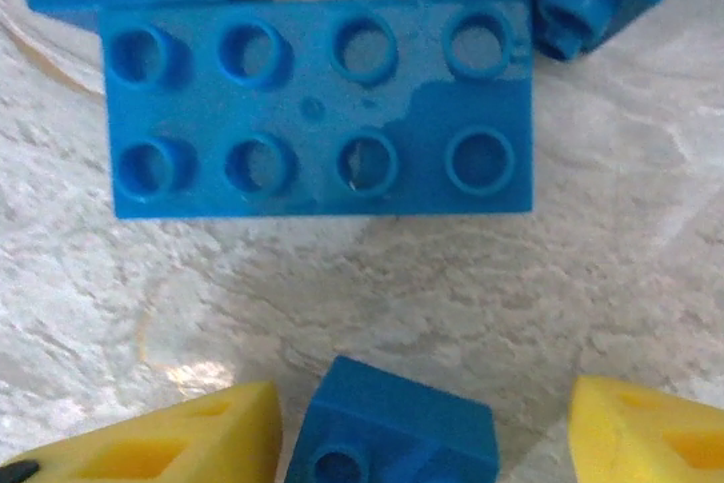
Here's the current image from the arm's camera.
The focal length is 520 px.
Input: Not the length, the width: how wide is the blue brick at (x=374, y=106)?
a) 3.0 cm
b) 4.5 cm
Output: a
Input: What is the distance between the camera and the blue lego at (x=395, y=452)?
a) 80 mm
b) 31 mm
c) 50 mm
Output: a
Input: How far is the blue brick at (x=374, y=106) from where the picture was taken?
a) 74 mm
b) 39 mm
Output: a
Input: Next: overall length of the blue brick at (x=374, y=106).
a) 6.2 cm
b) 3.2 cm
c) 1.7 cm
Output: a
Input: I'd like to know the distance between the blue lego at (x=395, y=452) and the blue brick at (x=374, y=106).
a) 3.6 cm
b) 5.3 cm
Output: b
